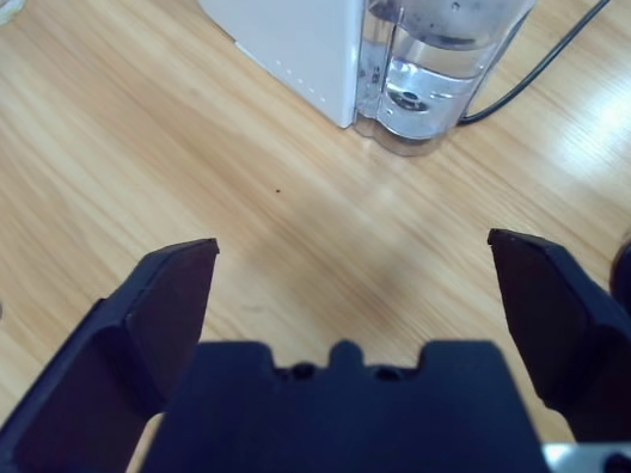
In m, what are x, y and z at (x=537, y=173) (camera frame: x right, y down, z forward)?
(0.179, -0.051, 0.277)

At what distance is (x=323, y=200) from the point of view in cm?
27.7

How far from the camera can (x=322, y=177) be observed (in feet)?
0.93

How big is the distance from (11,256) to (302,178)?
8.67 inches

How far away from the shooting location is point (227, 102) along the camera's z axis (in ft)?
1.00

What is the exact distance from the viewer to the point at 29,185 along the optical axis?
0.29 m

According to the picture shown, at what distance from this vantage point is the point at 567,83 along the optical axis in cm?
30.1

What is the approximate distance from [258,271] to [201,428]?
0.22 metres

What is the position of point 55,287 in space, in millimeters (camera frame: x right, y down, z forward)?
(-184, 36, 264)

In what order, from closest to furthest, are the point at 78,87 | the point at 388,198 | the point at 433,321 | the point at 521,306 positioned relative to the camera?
the point at 521,306, the point at 433,321, the point at 388,198, the point at 78,87

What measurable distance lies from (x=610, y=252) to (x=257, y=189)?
277 millimetres

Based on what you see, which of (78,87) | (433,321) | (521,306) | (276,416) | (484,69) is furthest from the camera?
(78,87)

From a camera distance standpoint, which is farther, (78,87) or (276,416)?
(78,87)

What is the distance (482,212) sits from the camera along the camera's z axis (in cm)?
26.9

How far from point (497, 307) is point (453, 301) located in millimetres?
33

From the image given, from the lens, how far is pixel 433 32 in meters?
0.18

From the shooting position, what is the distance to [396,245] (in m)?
0.26

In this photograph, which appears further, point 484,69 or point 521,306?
point 484,69

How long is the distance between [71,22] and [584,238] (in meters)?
0.47

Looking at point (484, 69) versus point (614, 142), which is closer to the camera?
point (484, 69)

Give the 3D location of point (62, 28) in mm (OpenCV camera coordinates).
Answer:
(-222, -183, 335)

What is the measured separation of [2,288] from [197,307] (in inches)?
9.75

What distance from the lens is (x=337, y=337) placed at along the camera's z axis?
24.4 cm
